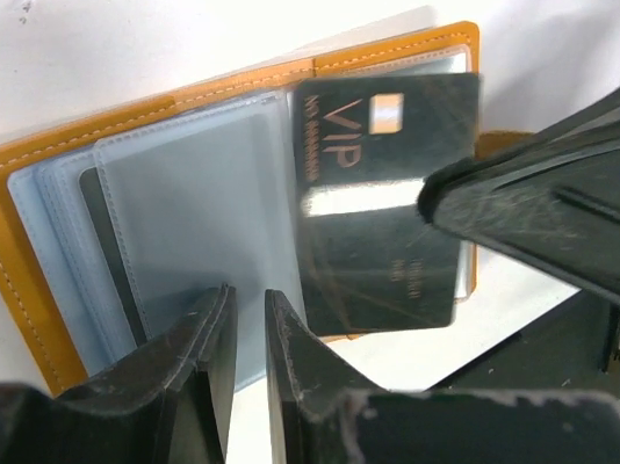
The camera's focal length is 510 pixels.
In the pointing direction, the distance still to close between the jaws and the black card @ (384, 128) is 3.7cm.
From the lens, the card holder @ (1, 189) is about 11.9cm away.
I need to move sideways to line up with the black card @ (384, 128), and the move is 4.0cm to the right.
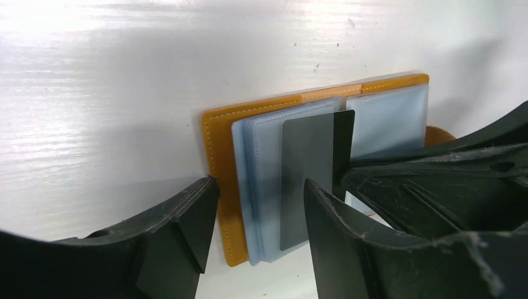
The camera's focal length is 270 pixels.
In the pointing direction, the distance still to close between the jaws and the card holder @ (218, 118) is 2.1cm.
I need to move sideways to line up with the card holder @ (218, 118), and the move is 2.1cm to the left.
